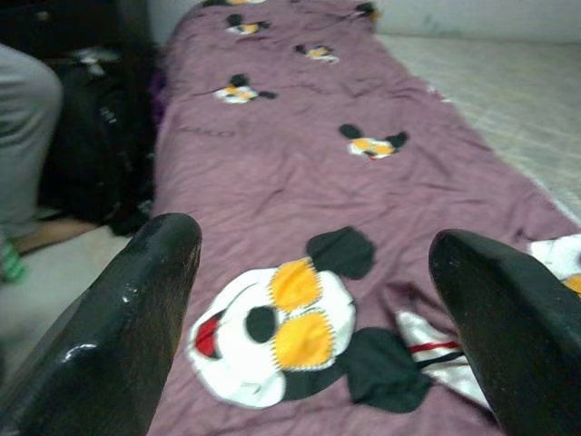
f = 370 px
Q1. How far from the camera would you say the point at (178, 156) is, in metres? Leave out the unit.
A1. 0.667

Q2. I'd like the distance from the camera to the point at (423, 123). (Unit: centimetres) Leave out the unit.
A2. 80.0

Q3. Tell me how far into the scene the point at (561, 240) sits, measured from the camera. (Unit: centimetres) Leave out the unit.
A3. 50.1

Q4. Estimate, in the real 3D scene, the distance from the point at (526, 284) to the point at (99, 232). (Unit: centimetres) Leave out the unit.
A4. 114.8

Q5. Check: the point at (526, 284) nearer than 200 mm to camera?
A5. yes

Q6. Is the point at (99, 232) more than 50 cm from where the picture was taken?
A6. yes

